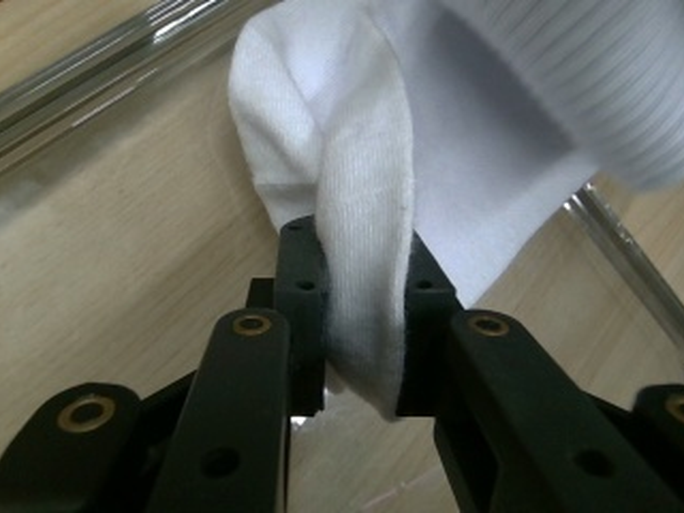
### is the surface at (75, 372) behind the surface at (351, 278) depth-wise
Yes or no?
Yes.

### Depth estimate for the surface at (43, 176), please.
10 centimeters.

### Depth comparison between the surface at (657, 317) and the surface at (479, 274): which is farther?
The surface at (657, 317).

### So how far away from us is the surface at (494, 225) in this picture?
12 centimeters.

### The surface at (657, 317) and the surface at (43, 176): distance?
19 centimeters.

